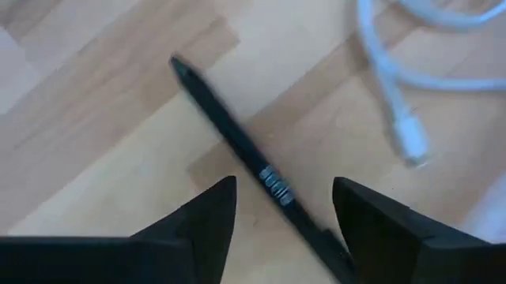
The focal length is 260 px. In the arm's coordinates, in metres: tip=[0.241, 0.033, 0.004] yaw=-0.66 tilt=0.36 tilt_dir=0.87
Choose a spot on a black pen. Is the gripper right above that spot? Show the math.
Black pen: pixel (236, 142)
Spot straight below the gripper: (278, 187)
Offset right in the image ≈ -0.018 m
Offset up in the image ≈ 0.020 m
Image right, in the arm's axes = (cos(yaw), sin(yaw)) = (cos(-0.66), sin(-0.66)) = (0.790, -0.613)
Image up, in the arm's axes = (-sin(yaw), cos(yaw)) = (0.613, 0.790)
Move = offset right × image right + offset up × image up = -0.018 × (0.790, -0.613) + 0.020 × (0.613, 0.790) = (-0.002, 0.027) m
Target = tip + move = (0.241, 0.033) + (-0.002, 0.027) = (0.239, 0.060) m
Length of the move = √((-0.002)² + 0.027²) = 0.027 m
Lined up (within 0.02 m)? 0.027 ≥ 0.02, so no
